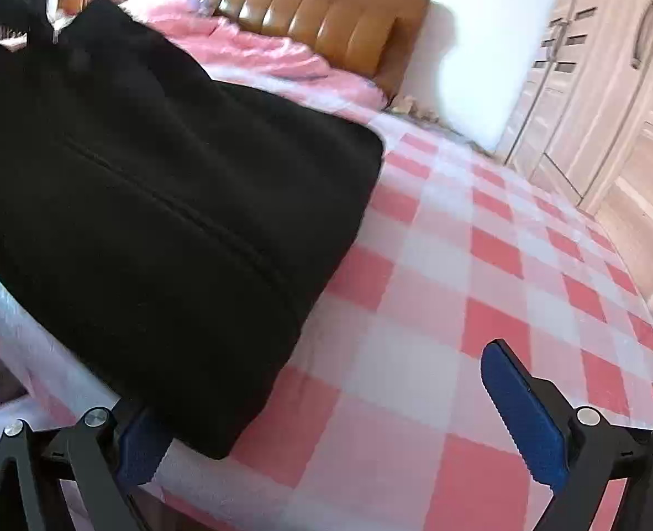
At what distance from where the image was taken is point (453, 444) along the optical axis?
14.6cm

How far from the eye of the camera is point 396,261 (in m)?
0.245

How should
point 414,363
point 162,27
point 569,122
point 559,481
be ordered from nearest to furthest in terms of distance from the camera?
point 559,481 < point 414,363 < point 569,122 < point 162,27

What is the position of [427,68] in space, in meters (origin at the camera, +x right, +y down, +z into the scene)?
(0.536, -1.067, 1.569)

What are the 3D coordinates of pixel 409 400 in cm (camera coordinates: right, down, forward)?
(4.2, 6.9, 16.2)

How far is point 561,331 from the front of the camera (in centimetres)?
23.1

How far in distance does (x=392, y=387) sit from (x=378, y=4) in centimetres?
184.4

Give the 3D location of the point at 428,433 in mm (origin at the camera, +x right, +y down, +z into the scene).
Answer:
(49, 84, 149)

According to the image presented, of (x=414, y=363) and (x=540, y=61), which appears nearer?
(x=414, y=363)

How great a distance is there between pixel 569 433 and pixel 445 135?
1.697m

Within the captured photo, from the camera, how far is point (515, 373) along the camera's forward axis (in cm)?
8.6

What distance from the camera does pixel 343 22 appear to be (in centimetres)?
143.2

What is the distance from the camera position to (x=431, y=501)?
0.121 meters

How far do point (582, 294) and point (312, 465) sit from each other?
31.9 centimetres

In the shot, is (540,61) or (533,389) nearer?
(533,389)

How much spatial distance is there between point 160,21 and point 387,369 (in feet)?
5.270

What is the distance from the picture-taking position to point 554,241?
365mm

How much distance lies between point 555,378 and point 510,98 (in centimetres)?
181.9

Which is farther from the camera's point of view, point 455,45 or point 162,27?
point 455,45

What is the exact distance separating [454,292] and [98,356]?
22.2 centimetres

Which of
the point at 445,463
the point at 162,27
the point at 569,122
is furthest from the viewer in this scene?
the point at 162,27

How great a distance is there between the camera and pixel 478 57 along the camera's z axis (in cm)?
142.9

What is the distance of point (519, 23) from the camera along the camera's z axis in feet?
4.022
